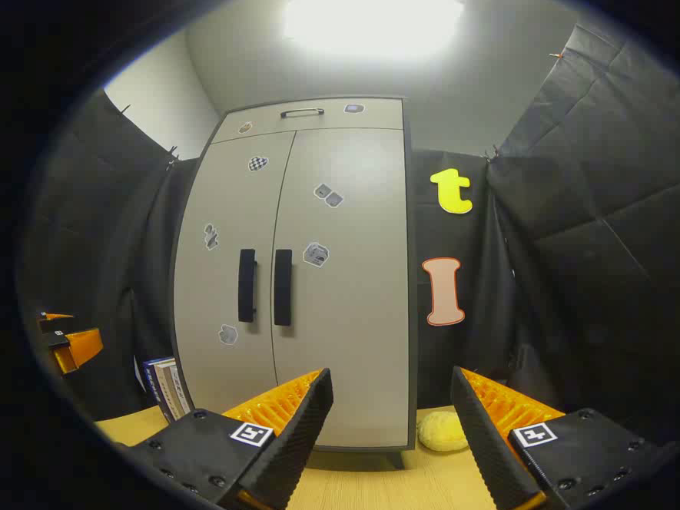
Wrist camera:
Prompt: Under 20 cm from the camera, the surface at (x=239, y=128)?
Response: No

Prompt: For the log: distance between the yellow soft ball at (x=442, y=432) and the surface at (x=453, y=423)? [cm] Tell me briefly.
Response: It comes to 5.0 cm.

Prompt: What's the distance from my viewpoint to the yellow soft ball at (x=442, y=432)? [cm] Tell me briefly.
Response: Somewhere near 47.0 cm.

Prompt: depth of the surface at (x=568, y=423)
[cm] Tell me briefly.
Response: About 4.1 cm.

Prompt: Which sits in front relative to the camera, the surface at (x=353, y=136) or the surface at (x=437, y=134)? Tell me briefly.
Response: Closer: the surface at (x=353, y=136)

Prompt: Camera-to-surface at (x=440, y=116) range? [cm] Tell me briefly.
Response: About 120.6 cm.

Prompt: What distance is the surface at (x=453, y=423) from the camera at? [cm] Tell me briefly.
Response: Close to 49.5 cm.

